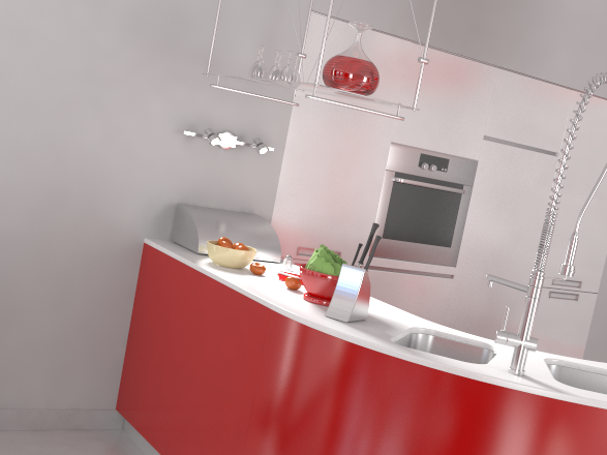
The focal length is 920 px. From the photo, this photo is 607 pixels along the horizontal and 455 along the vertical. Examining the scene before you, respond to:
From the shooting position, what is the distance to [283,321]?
9.88 ft

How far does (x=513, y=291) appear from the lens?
17.3ft

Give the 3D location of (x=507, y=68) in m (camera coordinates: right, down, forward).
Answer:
(1.11, -0.86, 4.97)

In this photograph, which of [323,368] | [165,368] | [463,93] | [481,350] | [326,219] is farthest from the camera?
[463,93]

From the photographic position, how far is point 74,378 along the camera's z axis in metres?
4.06

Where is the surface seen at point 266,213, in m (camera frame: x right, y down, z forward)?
(-0.17, -0.07, 4.39)

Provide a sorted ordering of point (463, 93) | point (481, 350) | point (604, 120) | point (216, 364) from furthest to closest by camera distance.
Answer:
point (604, 120), point (463, 93), point (216, 364), point (481, 350)

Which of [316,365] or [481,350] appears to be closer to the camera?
[316,365]

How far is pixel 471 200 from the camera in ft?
16.4

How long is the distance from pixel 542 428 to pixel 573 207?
311 centimetres

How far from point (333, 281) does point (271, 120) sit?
4.43ft

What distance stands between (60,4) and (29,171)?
68cm

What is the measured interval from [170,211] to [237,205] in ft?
1.08

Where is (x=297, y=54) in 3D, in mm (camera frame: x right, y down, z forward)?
(-25, -768, 4120)

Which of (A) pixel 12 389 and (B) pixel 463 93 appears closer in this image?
(A) pixel 12 389

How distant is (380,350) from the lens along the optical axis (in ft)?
8.92

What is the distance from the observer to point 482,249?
5.11 meters

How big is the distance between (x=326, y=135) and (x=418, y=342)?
160cm

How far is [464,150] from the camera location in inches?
194

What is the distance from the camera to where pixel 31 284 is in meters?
3.90

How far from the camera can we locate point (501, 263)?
5.20m

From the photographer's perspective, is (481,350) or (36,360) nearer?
(481,350)

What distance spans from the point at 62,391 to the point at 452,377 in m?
2.08
